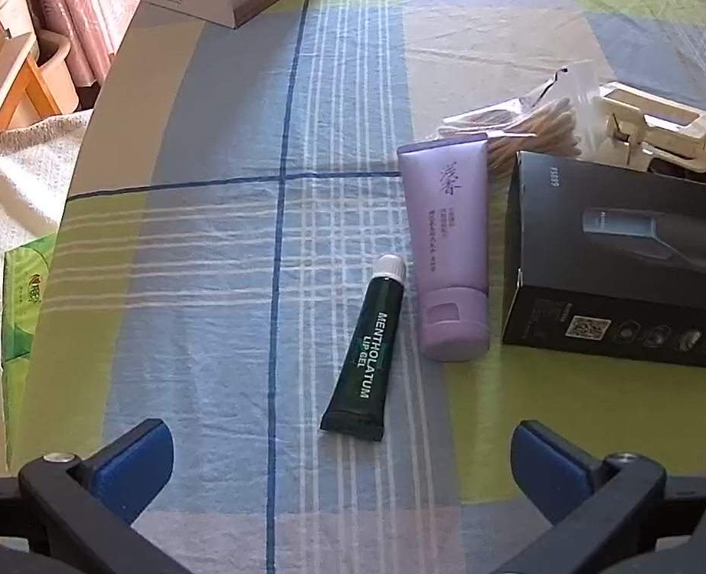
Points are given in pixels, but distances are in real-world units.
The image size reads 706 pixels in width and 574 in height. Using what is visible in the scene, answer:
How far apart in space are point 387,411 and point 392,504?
0.039 metres

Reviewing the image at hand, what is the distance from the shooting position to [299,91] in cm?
34.0

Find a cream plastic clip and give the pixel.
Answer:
(661, 130)

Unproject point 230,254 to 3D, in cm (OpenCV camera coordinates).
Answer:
(-6.0, -1.6, 27.6)

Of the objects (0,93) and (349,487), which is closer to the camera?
(349,487)

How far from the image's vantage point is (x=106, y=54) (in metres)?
1.445

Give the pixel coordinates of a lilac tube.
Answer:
(450, 245)

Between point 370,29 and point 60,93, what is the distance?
1.254m

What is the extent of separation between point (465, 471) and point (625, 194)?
0.459 ft

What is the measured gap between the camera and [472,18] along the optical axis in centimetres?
38.2

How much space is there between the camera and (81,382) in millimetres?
239

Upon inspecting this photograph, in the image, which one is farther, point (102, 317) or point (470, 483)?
point (102, 317)

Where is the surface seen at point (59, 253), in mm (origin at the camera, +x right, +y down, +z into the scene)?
(-159, -18, 281)

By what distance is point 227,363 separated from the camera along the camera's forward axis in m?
0.244

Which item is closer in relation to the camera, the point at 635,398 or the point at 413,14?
the point at 635,398

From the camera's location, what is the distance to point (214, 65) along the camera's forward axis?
1.178ft

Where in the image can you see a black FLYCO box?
(645, 260)

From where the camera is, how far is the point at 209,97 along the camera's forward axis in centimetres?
34.0

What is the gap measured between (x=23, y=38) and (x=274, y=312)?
1.217m

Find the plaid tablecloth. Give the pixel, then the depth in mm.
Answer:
(217, 260), 274 mm

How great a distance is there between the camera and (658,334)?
0.215m
